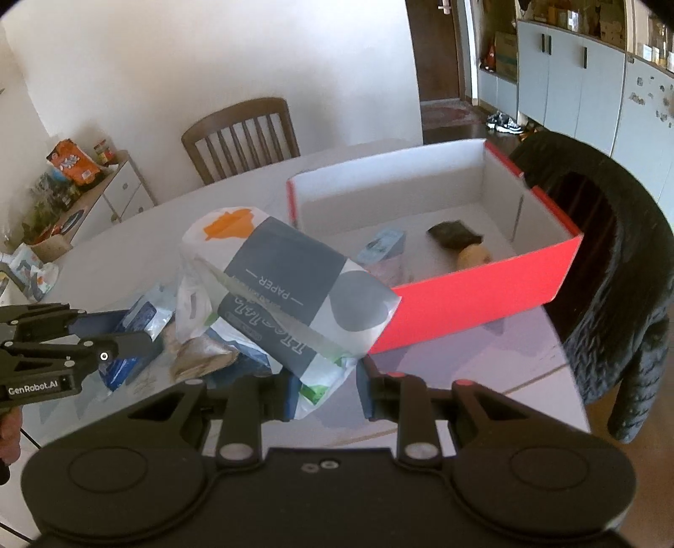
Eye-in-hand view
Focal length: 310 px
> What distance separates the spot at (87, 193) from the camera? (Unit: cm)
From the viewpoint of this photo, the spot at (87, 193) is 91.1 centimetres away.
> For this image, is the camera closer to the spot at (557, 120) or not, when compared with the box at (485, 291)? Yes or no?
no
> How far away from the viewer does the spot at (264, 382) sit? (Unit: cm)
The spot at (264, 382) has a depth from the camera of 9.6 centimetres.
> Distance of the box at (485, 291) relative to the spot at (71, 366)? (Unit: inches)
The distance from the spot at (71, 366) to the box at (485, 291) is 12.3 inches.
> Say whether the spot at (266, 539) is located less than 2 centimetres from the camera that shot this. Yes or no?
no
